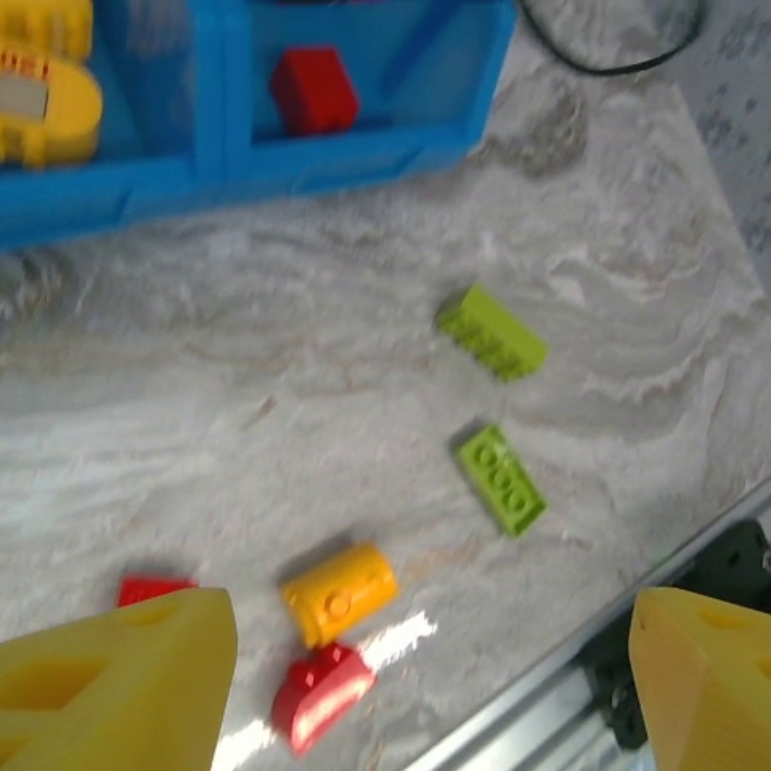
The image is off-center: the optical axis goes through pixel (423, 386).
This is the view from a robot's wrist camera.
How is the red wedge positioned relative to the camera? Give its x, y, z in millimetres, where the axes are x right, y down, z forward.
(-45, 138, 280)
